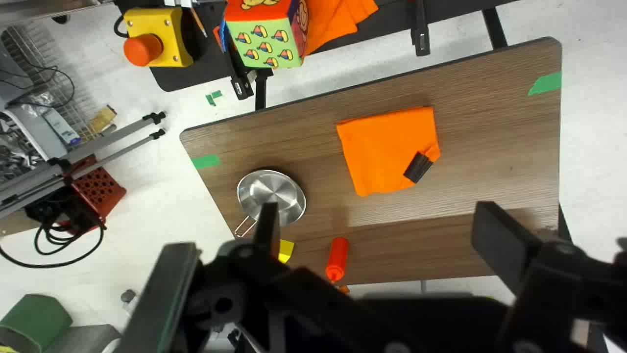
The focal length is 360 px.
the point at 28,312 distance from the point at 251,58 (m): 3.183
the point at 28,312 depth value (m): 2.680
d(the point at 274,184, the point at 456,242) (m): 0.380
lens-to-point at 402,167 distance (m): 0.627
